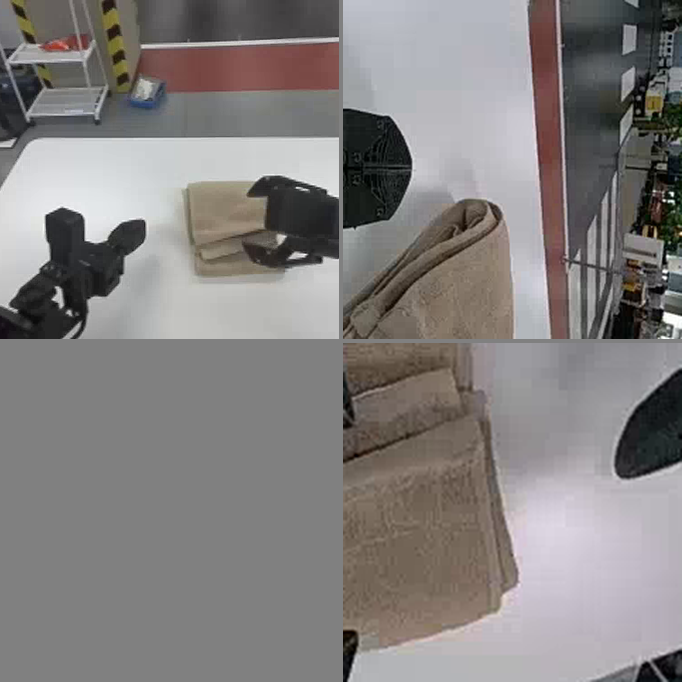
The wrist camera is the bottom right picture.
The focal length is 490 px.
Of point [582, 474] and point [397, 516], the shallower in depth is point [397, 516].
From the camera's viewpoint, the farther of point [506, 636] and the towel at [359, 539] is point [506, 636].
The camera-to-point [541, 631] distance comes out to 494 mm.
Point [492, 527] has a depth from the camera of 322 mm.
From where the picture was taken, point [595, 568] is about 478 mm away.
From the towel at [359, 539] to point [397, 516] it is 25 mm.
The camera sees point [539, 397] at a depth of 350 mm.
